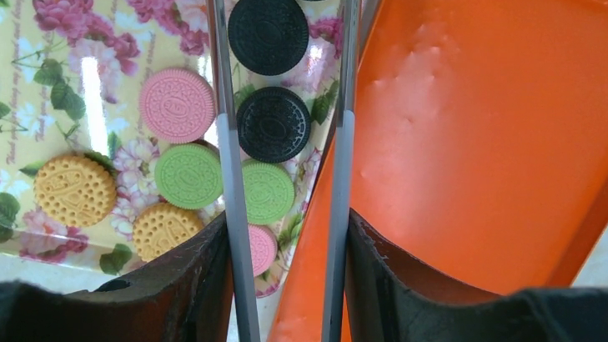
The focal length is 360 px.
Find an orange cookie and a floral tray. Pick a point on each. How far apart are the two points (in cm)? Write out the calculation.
Orange cookie: pixel (75, 185), depth ≈ 22.3 cm
Floral tray: pixel (65, 29), depth ≈ 20.4 cm
Offset across the image ≈ 9.1 cm
Depth offset = 22.3 − 20.4 = 1.9 cm
Distance = √(offset across the image² + depth offset²) = √(9.1² + 1.9²) = 9.3 cm
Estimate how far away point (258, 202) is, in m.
0.24
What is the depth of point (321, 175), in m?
0.23
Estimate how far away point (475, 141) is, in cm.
24.1
